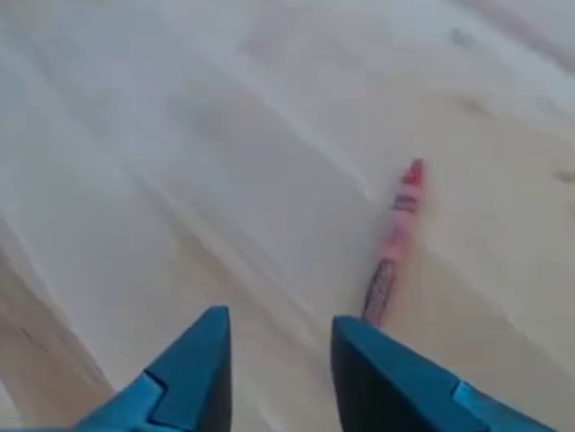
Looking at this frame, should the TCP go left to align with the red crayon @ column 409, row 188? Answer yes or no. No.
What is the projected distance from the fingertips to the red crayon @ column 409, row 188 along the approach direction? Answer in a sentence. The red crayon @ column 409, row 188 lies ahead of the gripper tips, along the gripper axis, by 0.11 meters.
